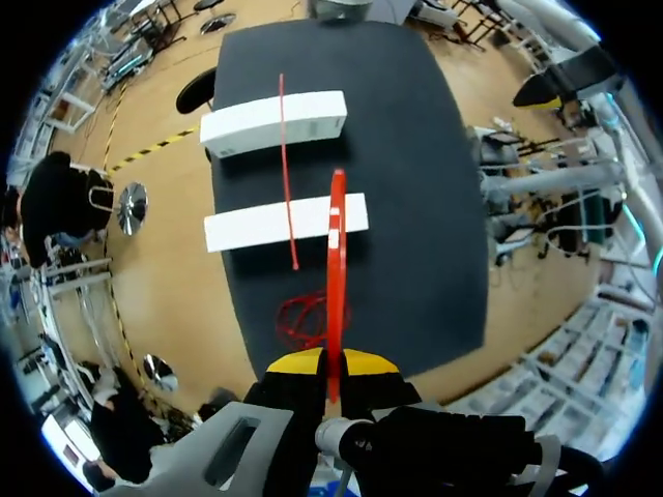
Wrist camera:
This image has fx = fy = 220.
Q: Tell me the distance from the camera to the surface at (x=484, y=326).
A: About 22.1 inches
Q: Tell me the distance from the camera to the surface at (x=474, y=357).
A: About 59.3 inches
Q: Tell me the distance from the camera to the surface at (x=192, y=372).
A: About 46.9 inches
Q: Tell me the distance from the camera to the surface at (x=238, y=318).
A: About 17.9 inches
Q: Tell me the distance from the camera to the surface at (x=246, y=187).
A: About 17.0 inches
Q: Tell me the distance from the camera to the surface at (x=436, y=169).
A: About 19.2 inches
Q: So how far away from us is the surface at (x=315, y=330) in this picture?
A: About 19.0 inches
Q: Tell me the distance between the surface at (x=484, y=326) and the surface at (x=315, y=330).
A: About 20.8 inches
